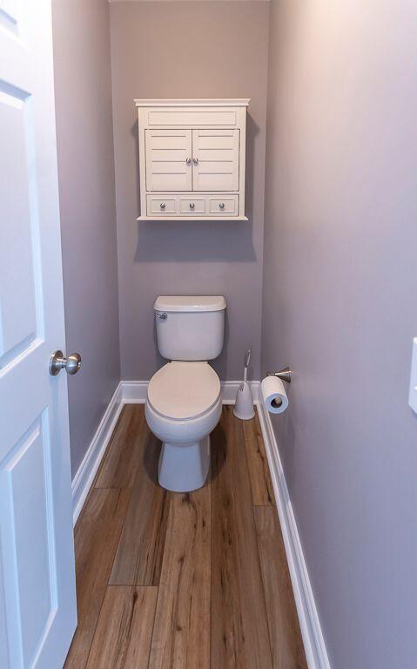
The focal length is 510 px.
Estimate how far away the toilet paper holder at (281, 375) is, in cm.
193.6
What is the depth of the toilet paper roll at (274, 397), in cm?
178.7
